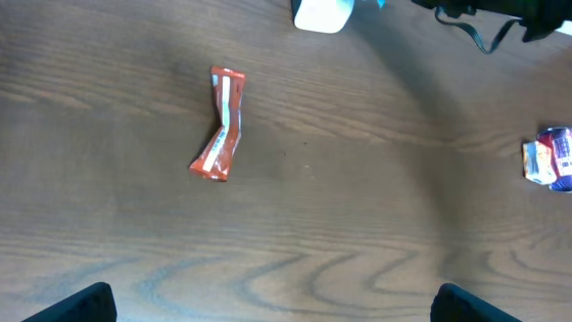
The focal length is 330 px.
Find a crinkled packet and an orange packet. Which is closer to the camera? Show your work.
Crinkled packet: at (560, 156), depth ≈ 62.3 cm
Orange packet: at (212, 164), depth ≈ 43.1 cm
Depths: 43.1 < 62.3
Closer: orange packet
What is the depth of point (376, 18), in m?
0.613
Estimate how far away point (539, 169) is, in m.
0.623
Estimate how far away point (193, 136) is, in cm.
45.0
